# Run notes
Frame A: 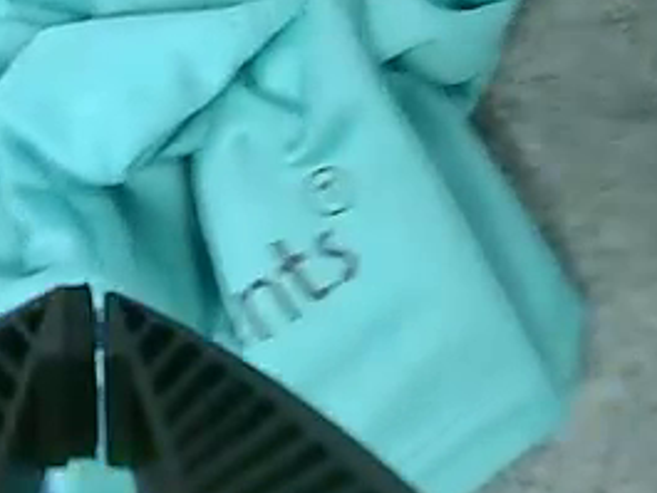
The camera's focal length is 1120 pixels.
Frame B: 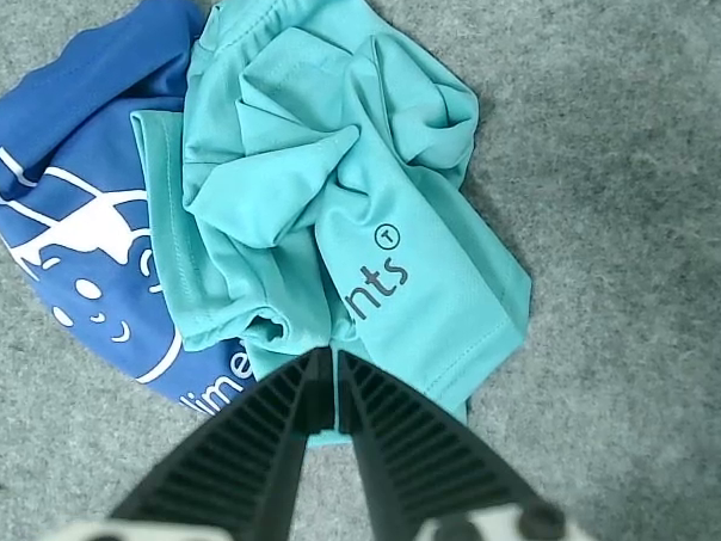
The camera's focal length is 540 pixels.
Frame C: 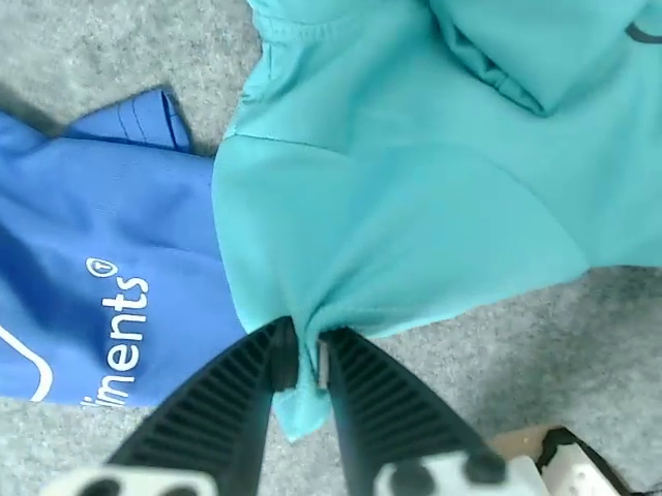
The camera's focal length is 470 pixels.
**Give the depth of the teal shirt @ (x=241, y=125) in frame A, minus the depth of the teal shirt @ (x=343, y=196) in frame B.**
34 mm

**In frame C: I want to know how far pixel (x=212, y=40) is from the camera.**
around 184 mm

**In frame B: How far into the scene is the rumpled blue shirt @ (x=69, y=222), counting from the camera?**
around 227 mm

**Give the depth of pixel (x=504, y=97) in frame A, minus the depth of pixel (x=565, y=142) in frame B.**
48 mm

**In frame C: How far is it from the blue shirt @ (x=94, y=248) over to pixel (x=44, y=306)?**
around 31 mm

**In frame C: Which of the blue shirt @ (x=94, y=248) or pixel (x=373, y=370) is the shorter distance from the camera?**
pixel (x=373, y=370)

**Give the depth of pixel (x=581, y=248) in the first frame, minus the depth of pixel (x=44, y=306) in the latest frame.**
105 mm

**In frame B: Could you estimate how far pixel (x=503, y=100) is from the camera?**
around 255 mm

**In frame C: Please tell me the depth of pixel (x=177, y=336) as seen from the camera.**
around 219 mm

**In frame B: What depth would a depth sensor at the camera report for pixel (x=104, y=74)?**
around 238 mm

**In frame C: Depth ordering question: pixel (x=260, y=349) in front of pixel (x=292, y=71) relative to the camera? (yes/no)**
yes

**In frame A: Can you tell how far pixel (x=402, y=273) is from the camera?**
around 265 mm

